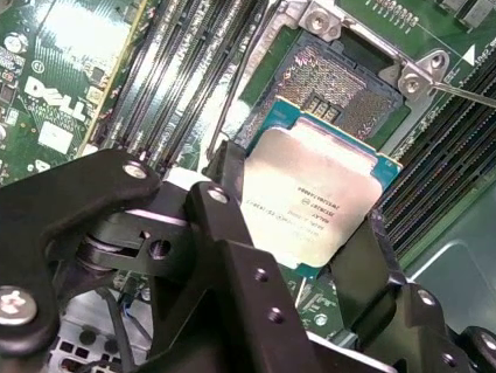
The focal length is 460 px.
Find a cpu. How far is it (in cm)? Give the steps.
Location: (312, 192)
Endpoints: (246, 159), (360, 224)
Size in pixels = √((360 − 246)² + (224 − 159)²) = 131 px
True size ≈ 4.5 cm
Depth = focal length × true size ÷ size in pixels = 460 × 4.5 ÷ 131 = 15.8 cm
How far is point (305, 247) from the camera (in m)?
0.162
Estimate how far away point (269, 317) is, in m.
0.076
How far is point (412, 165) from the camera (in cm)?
20.9
